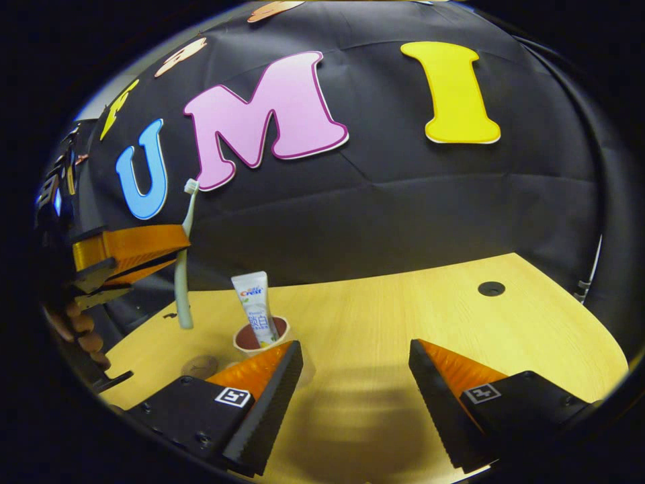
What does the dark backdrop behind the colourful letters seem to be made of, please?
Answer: Black fabric or similar sheeting
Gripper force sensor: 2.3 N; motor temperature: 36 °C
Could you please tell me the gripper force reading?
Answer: 2.3 N
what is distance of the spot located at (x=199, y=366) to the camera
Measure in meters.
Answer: 0.299 m
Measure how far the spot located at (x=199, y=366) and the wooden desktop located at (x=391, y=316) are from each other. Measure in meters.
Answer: 0.381 m
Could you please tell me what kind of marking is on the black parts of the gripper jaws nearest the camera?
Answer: Black-and-white square markers
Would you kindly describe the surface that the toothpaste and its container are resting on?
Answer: They are on a light, wood-toned tabletop.
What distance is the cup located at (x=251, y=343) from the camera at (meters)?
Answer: 0.243 m
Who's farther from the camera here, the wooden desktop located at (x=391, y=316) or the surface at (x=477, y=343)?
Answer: the wooden desktop located at (x=391, y=316)
